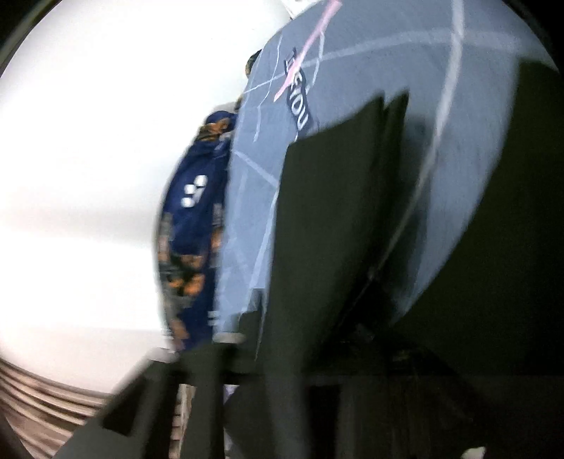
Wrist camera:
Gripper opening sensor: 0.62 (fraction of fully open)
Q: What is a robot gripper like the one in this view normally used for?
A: It is normally used for grasping and moving objects.
Q: Which of the point at (159, 228) and the point at (253, 136) is the camera farther from? Reply in plain English.
A: Between the point at (159, 228) and the point at (253, 136), the one lying at greater depth is the point at (159, 228).
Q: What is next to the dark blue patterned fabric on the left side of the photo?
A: A large grey-blue fabric with printed markings is next to it.
Q: Estimate, in the real 3D scene, the distance from the point at (253, 136) to the point at (323, 75). Reply in plain English.
A: From the point at (253, 136) to the point at (323, 75) it is 0.154 metres.
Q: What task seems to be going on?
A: Handling fabric, it seems
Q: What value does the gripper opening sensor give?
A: The gripper opening sensor reads 0.62 of fully open.
Q: how far away is the point at (323, 75) from the camera in this shot
Reply in plain English.
A: Relative to the camera, the point at (323, 75) sits at a depth of 0.108 metres.
Q: distance from camera to the sheet at pixel (370, 71)? Reply in plain English.
A: The camera's distance to the sheet at pixel (370, 71) comes out to 0.073 metres.
